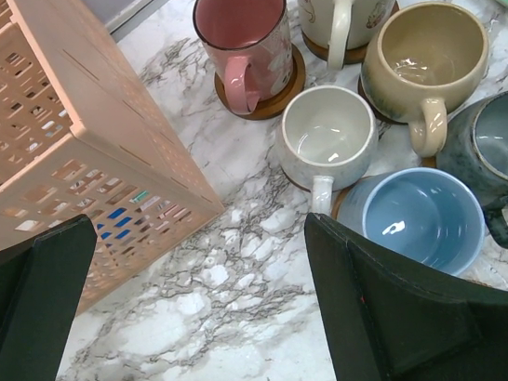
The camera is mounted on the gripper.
Q: Follow the gripper's pointing line: does it get within 3 cm of the pink cup seen at <241, 9>? (yes/no)
A: no
Q: How far does the hand have to reach forward to get level with the peach lattice organiser seen at <18, 123>? Tell me briefly.
A: About 10.9 cm.
Q: Along the tool's pointing axis, how far past the tip is the blue cup seen at <419, 211>? Tell me briefly.
A: Around 11.9 cm forward.
